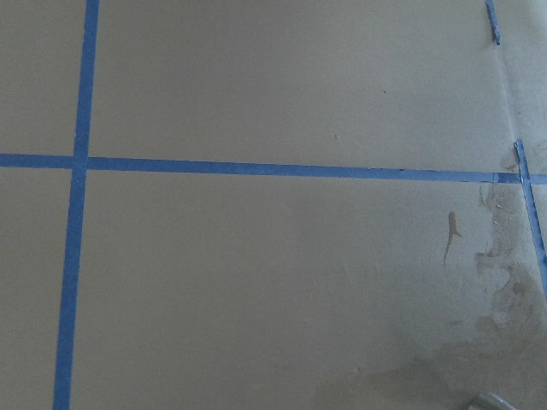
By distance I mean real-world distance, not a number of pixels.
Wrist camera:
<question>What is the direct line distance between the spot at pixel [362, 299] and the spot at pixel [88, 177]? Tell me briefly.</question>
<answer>~231 millimeters</answer>
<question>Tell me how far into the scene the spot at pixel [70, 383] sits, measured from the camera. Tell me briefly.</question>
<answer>Around 260 millimeters.</answer>
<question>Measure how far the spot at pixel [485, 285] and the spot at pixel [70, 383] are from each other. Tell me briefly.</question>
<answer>Roughly 334 millimeters in a straight line.</answer>
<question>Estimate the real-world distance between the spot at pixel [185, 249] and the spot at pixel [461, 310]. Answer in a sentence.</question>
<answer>I get 237 millimeters.</answer>
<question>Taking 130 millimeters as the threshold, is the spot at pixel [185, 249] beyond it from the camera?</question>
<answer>yes</answer>
